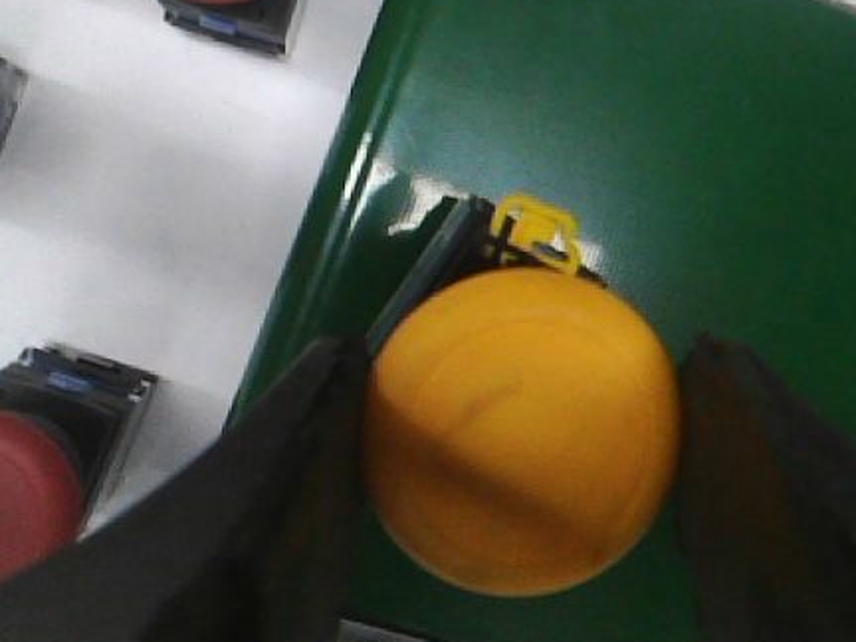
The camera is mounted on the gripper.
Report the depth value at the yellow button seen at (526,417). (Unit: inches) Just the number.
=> 4.7
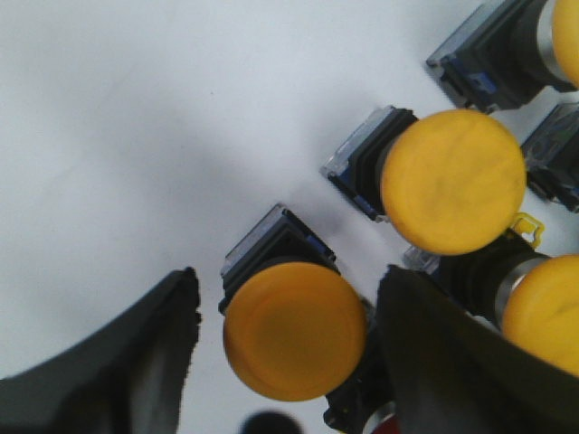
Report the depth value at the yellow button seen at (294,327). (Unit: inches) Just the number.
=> 4.6
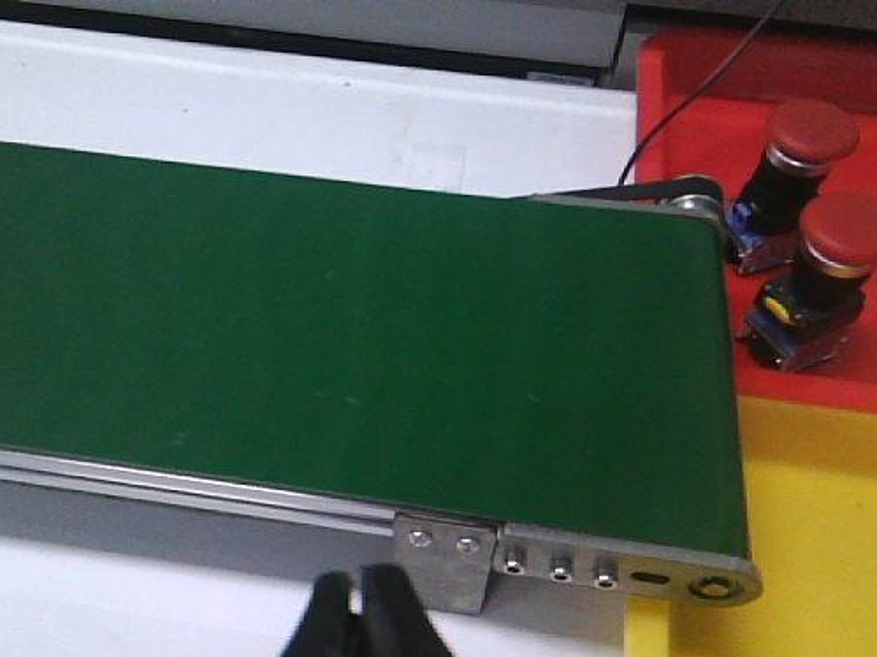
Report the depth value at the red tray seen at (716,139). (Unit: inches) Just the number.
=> 19.1
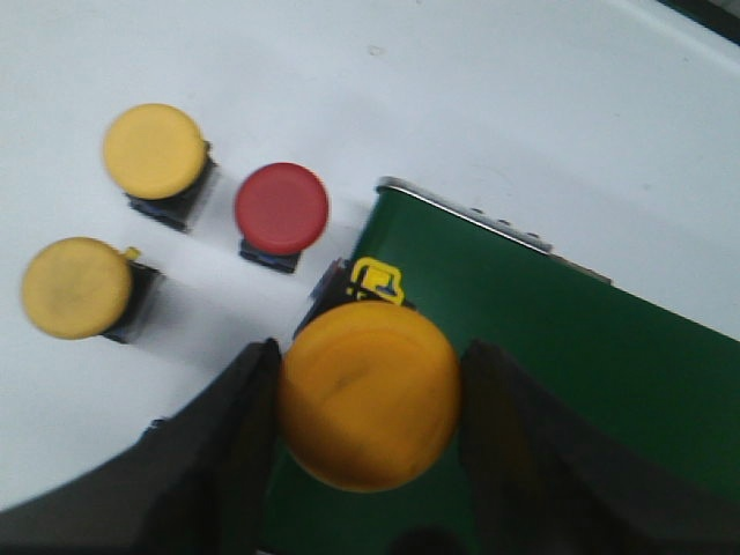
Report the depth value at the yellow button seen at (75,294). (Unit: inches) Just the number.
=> 8.3
